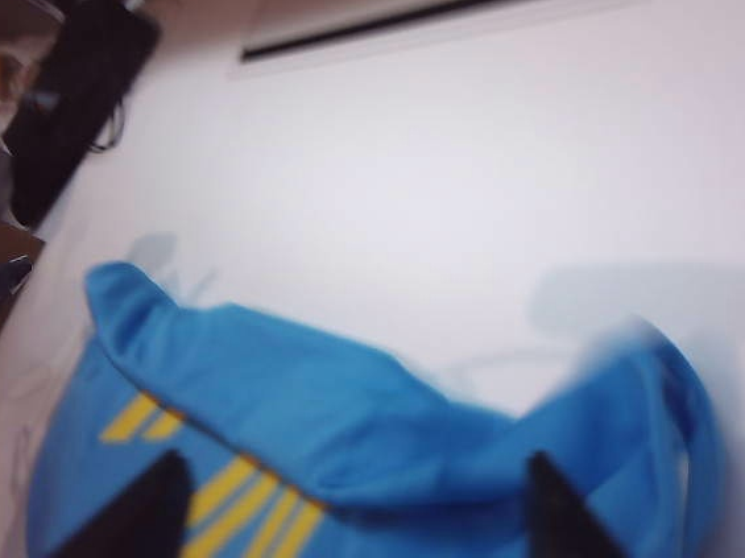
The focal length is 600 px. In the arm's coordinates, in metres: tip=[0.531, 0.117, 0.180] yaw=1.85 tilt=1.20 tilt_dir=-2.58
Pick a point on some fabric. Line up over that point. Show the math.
Fabric: at (319, 449)
Spot straight below the gripper: (611, 541)
Offset right in the picture: about -0.125 m
Offset up in the picture: about 0.041 m
Picture right, in the arm's axes = (cos(yaw), sin(yaw)) = (cos(1.85), sin(1.85)) = (-0.276, 0.961)
Picture up, in the arm's axes = (-sin(yaw), cos(yaw)) = (-0.961, -0.276)
Move = offset right * picture right + offset up * picture up = -0.125 * (-0.276, 0.961) + 0.041 * (-0.961, -0.276) = (-0.005, -0.131) m
Goal = tip + move = (0.531, 0.117) + (-0.005, -0.131) = (0.526, -0.014) m
Distance to move = sqrt((-0.005)^2 + (-0.131)^2) = 0.131 m
Lined up before the move (within 0.02 m)? 0.131 >= 0.02, so no
